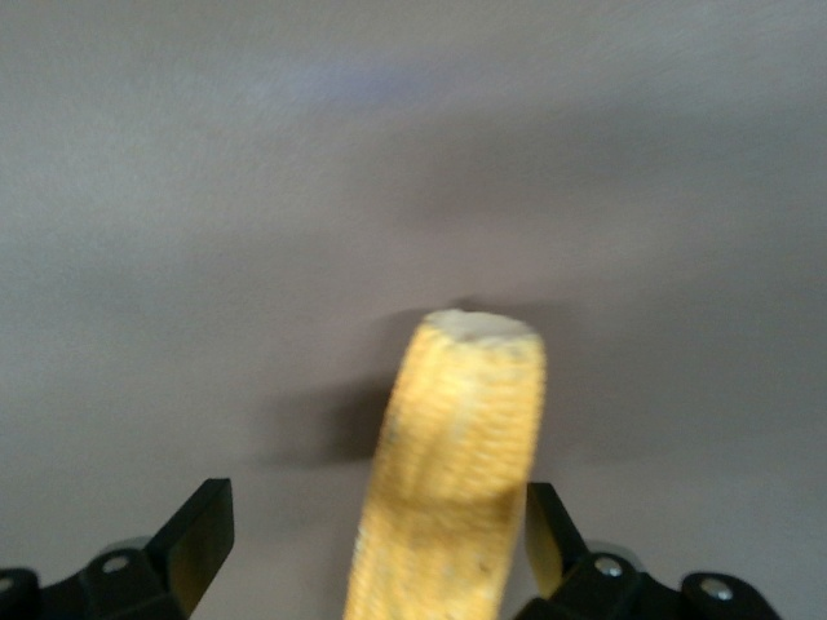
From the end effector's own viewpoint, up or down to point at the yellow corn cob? up
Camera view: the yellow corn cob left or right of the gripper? right
